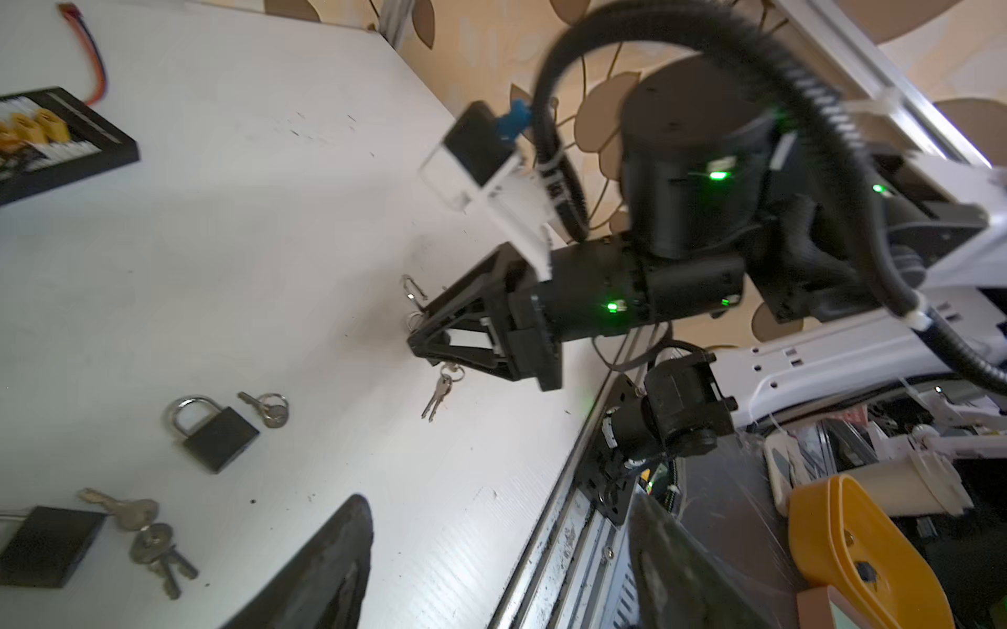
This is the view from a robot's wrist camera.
Of the key near (442,389) or the padlock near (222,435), which one would someone be wrong to call the one on the left in this photo? Format: JSON
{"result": "the key"}
Swinging the camera right or left: which one points it more at the padlock? Format: JSON
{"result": "left"}
